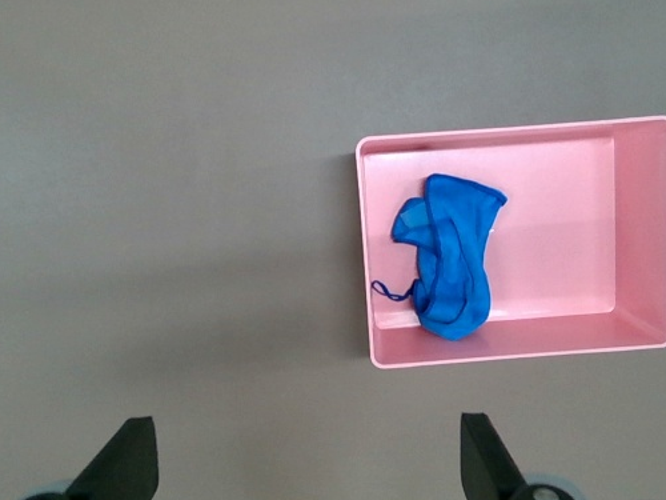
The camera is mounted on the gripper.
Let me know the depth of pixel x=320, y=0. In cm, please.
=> About 58.0 centimeters.
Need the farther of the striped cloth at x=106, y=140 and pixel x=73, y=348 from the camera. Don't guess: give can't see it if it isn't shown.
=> can't see it
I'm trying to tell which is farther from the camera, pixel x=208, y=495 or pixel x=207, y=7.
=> Pixel x=208, y=495.
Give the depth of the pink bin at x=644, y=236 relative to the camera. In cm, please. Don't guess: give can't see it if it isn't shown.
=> About 55.9 centimeters.
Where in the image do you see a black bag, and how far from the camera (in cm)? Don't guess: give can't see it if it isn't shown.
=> can't see it
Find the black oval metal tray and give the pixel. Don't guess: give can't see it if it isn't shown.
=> can't see it
